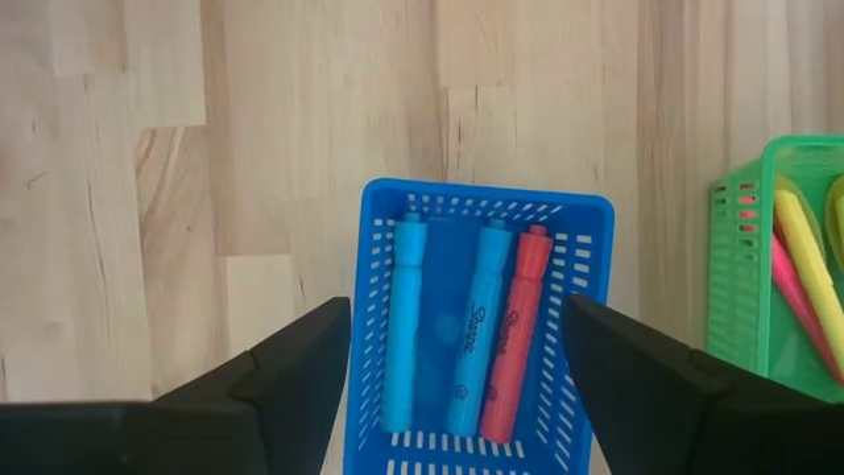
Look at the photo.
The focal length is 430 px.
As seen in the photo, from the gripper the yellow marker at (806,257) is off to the right.
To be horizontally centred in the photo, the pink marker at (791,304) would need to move left.
